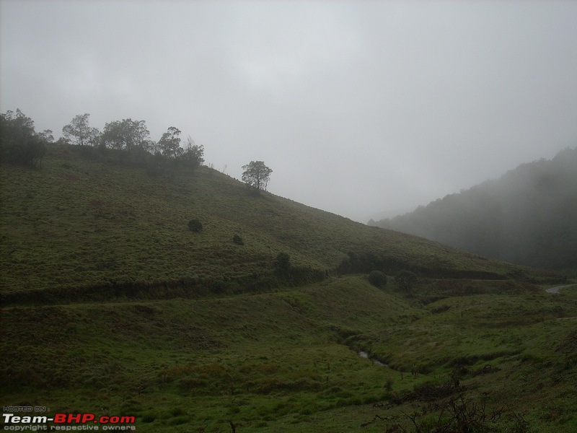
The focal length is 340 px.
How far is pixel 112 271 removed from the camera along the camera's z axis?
34406 millimetres

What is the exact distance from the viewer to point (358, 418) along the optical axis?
1536cm

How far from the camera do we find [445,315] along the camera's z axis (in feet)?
137

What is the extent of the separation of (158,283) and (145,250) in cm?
740

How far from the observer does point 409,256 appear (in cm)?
6644

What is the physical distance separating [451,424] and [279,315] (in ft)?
93.6

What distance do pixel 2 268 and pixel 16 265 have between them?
965mm

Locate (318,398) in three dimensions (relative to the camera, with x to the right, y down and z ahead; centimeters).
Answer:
(176, 1070, 1984)

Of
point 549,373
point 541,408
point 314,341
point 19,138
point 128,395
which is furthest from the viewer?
point 19,138

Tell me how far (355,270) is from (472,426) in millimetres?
51898

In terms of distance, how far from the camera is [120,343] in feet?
85.7

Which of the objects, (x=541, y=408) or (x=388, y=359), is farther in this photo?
(x=388, y=359)

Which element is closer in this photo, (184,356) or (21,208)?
(184,356)

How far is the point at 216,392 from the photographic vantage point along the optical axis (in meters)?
21.4

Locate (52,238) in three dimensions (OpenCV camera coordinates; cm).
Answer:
(-2697, 251, 3856)

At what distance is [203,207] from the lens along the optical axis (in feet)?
226

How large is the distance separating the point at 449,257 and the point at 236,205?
152 ft

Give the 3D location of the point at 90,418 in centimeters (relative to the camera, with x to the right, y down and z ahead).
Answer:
(-970, 988, 1655)

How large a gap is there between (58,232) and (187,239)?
49.9 feet

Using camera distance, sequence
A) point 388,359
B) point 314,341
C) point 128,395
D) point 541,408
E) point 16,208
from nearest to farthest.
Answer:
1. point 541,408
2. point 128,395
3. point 388,359
4. point 314,341
5. point 16,208

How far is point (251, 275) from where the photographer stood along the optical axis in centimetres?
4341

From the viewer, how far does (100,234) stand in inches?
1683
